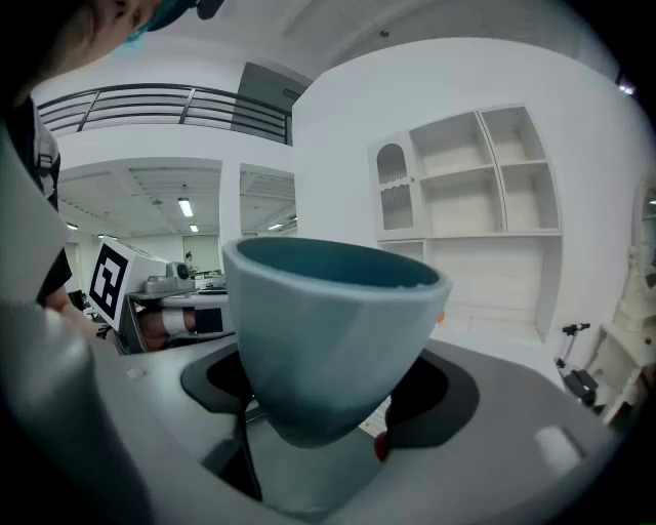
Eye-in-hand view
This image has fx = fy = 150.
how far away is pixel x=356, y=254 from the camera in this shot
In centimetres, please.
10.9cm
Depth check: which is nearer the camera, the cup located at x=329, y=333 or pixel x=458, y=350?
The cup located at x=329, y=333
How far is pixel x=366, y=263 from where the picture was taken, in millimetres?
107mm
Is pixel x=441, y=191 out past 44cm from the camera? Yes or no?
Yes
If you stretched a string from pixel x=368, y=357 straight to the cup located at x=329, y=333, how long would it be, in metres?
0.018m
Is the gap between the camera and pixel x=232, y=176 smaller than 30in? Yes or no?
No
